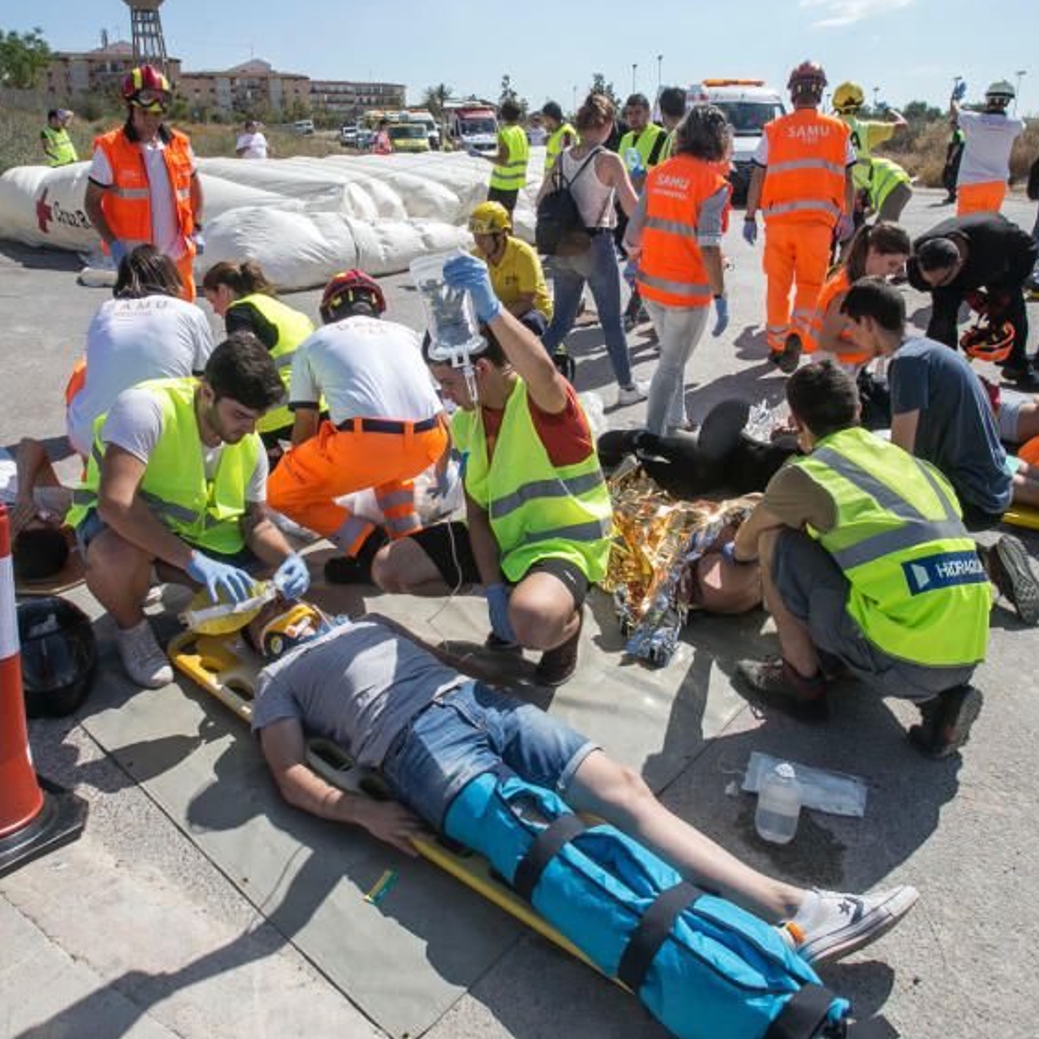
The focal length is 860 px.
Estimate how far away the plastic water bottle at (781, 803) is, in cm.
229.7
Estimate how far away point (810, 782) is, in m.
2.422
